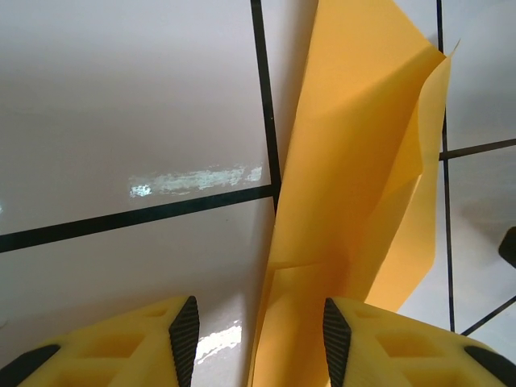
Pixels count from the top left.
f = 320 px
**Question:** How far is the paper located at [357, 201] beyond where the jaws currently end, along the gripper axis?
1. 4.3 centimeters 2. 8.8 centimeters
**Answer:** 1

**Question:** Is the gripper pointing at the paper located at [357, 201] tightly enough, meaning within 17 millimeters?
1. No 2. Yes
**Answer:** 1

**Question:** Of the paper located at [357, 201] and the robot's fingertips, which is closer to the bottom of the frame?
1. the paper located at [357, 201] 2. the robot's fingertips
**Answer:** 2

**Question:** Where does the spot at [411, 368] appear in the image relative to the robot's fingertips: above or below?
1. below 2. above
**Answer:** 1

